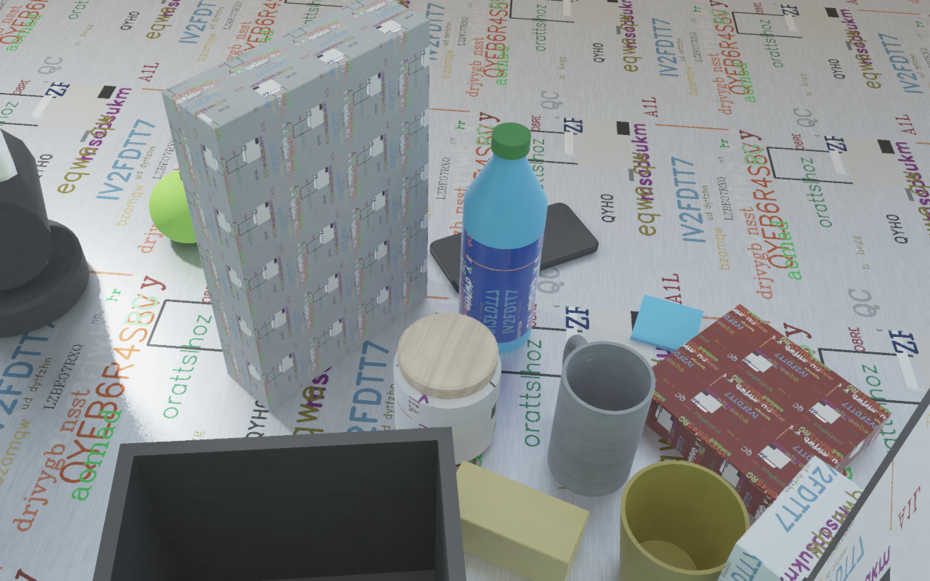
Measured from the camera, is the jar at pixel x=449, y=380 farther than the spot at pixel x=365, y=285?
No.
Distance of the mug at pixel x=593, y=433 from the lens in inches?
26.8
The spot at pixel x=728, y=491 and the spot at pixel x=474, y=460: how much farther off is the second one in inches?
4.4
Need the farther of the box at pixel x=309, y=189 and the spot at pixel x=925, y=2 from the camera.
spot at pixel x=925, y=2
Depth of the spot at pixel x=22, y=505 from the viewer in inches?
28.2
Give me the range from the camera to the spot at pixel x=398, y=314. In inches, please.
34.0
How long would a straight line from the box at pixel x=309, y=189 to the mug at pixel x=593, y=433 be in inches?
10.7
